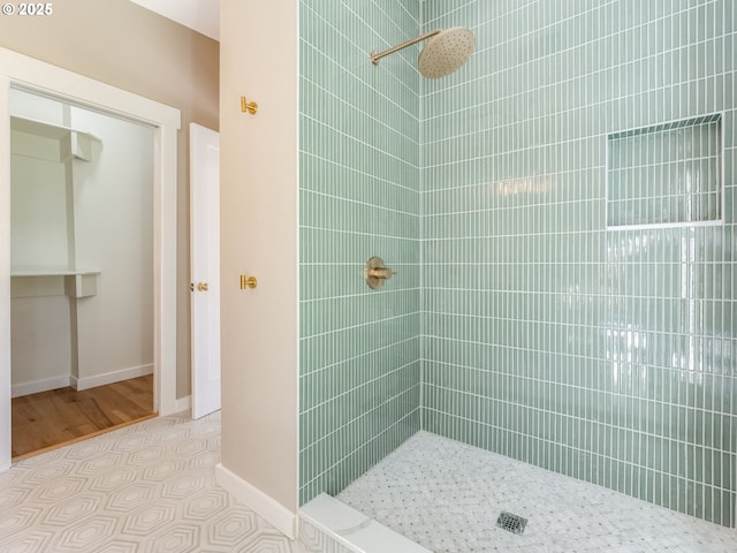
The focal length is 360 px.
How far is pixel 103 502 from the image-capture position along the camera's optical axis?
1521 mm

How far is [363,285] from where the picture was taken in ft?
5.34

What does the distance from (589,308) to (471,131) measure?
1007 mm

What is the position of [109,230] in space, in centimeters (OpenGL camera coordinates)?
(-226, 40, -317)

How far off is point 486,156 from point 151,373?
3426mm

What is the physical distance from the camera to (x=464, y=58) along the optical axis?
1.38m

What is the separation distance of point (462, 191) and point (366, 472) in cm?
144

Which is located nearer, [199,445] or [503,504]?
[503,504]

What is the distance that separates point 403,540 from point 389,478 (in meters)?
0.47

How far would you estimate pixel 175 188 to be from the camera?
240 centimetres

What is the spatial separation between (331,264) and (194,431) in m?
1.51

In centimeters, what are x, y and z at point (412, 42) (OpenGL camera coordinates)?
(18, 94, -146)

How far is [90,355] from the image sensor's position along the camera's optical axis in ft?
9.91

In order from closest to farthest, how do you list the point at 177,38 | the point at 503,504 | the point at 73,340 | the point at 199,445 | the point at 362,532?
the point at 362,532 → the point at 503,504 → the point at 199,445 → the point at 177,38 → the point at 73,340

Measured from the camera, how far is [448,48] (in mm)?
1347

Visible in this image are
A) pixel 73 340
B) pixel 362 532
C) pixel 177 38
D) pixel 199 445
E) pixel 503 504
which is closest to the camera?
pixel 362 532

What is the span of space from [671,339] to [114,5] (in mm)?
3300

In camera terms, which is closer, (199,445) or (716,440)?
(716,440)

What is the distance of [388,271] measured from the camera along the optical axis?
1639mm

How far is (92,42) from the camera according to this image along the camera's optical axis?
6.68 ft

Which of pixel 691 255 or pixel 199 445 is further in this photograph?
pixel 199 445

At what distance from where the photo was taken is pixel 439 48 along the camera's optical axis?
4.44 feet

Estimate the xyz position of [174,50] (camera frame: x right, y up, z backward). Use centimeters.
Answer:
(-127, 149, -239)
